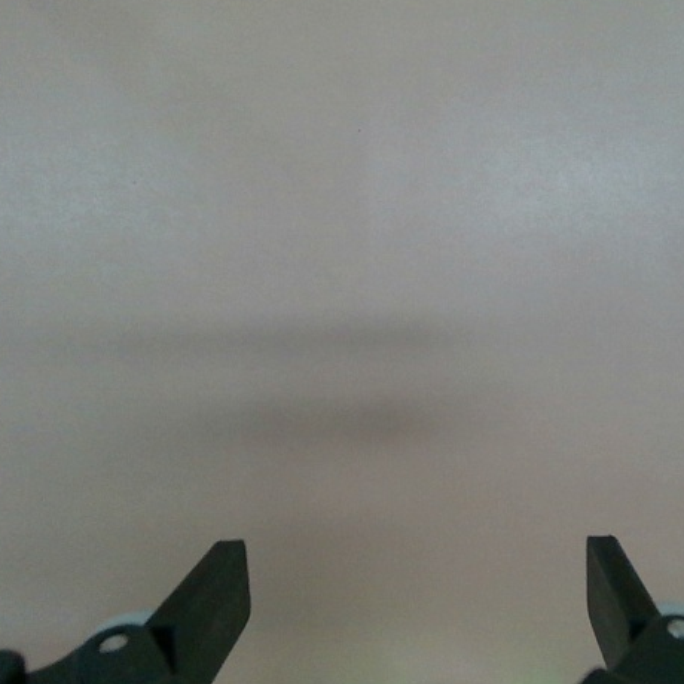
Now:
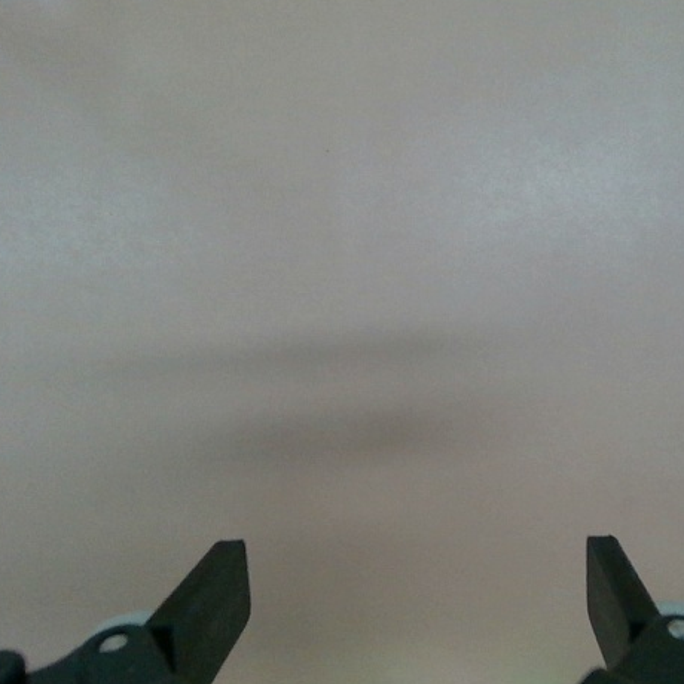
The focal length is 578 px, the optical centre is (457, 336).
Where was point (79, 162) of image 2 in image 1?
[105, 128]
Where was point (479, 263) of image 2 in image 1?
[506, 253]
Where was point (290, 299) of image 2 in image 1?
[312, 279]
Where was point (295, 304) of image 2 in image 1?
[316, 284]
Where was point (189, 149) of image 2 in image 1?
[218, 121]
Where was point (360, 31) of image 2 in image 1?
[399, 10]
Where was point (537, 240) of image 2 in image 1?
[566, 232]
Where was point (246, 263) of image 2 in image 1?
[269, 240]
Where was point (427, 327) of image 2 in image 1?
[449, 315]
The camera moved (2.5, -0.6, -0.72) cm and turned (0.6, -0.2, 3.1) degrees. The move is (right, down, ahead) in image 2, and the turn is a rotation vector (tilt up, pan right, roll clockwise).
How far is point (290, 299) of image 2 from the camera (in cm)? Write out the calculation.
Same point in image 1: (312, 279)
Lens distortion: small
Corrected for the turn = (312, 279) rotated by (-0.6, 0.2, -3.1) degrees = (312, 293)
Shift in x = 312 - 290 = 22 px
Pixels from centre = 312 - 457 = -145 px
Depth = (focal length * move right - pixels from centre * move ahead) / shift = (578 * 2.5 - (-145) * (-0.72)) / 22 = (1445 - 104.4) / 22 = 1340.6 / 22 = 60.9 cm
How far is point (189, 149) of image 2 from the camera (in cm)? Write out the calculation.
Same point in image 1: (218, 121)
Lens distortion: small
Corrected for the turn = (218, 121) rotated by (-0.6, 0.2, -3.1) degrees = (210, 141)
Shift in x = 210 - 189 = 21 px
Pixels from centre = 210 - 457 = -247 px
Depth = (focal length * move right - pixels from centre * move ahead) / shift = (578 * 2.5 - (-247) * (-0.72)) / 21 = (1445 - 177.84) / 21 = 1267.16 / 21 = 60.3 cm
